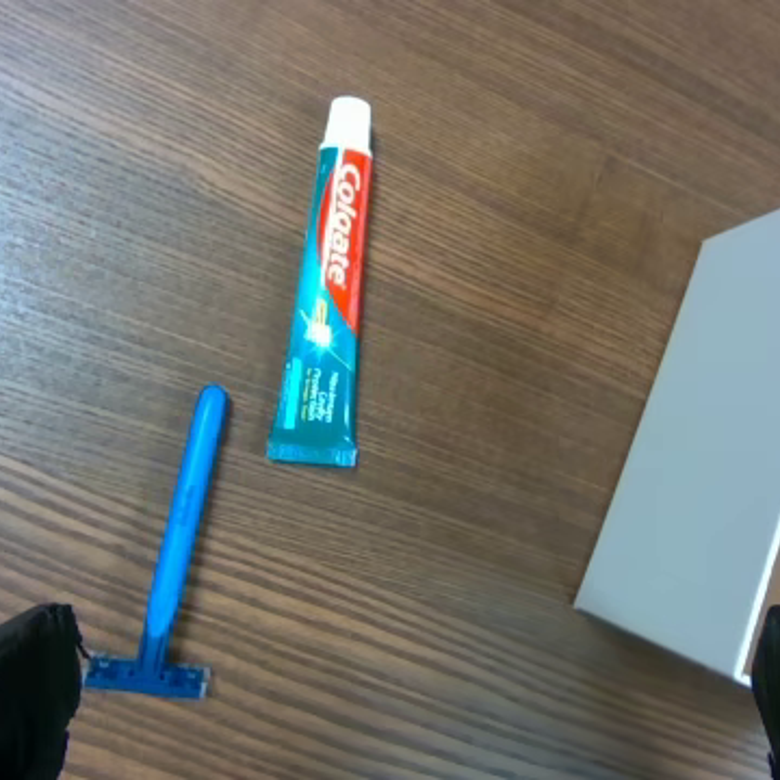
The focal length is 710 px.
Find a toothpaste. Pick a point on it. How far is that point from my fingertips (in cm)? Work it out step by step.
Where the fingertips would meet: at (414, 641), depth: about 9.5 cm
Toothpaste: at (313, 436), depth: about 27.0 cm
Ahead = object depth - fingertip depth = 27.0 - 9.5 = 17.5 cm
Right of the fingertips: about -4.0 cm
Down from the fingertips: about -1.7 cm
Total distance = sqrt(ahead^2 + right^2 + down^2) = sqrt(17.5^2 + (-4.0)^2 + (-1.7)^2) = 18.0 cm
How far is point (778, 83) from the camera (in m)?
0.36
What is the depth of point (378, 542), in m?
0.28
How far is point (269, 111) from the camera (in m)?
0.28
